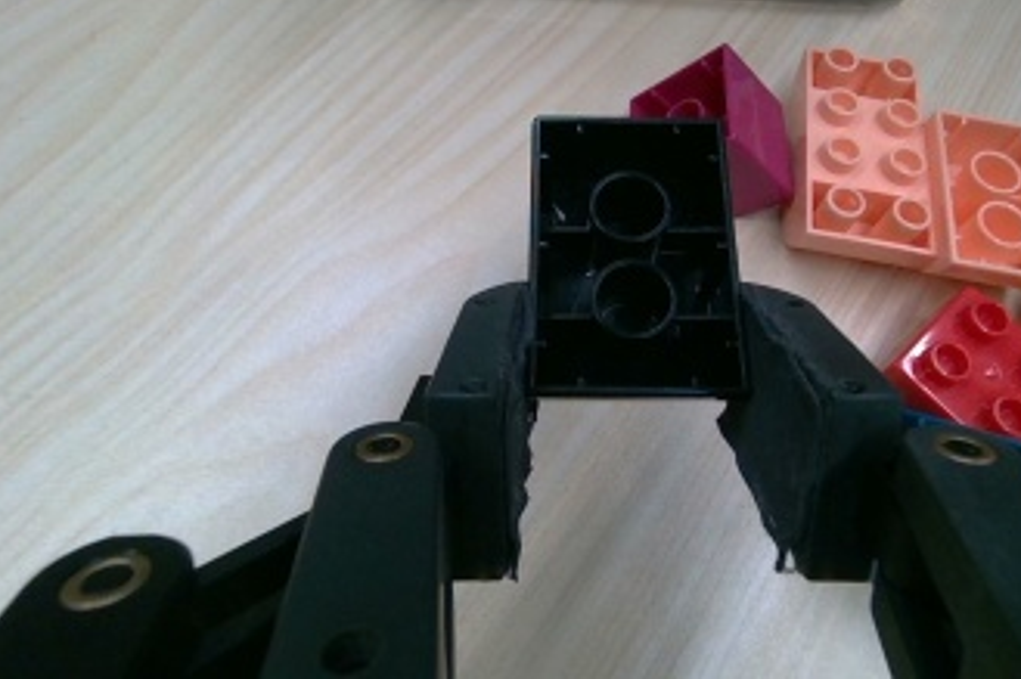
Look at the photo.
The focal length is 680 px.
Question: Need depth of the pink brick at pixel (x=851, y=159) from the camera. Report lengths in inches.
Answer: 6.6 in

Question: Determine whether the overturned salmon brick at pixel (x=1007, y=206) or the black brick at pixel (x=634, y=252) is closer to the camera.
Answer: the black brick

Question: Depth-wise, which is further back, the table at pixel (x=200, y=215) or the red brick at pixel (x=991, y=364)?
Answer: the table

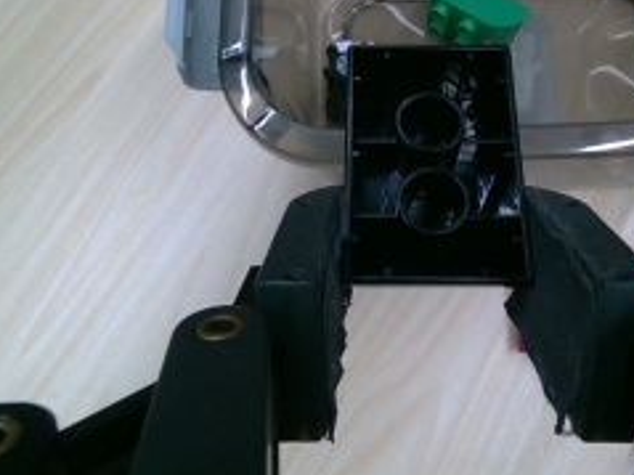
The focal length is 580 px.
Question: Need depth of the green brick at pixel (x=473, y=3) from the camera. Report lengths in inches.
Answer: 11.4 in

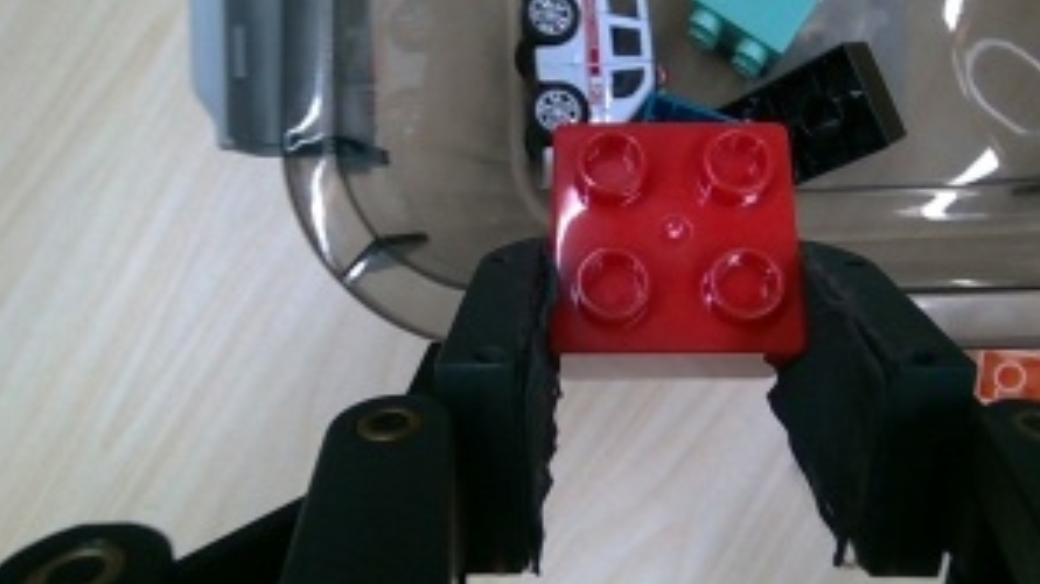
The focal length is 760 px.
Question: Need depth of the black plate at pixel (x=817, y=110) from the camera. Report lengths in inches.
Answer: 8.8 in

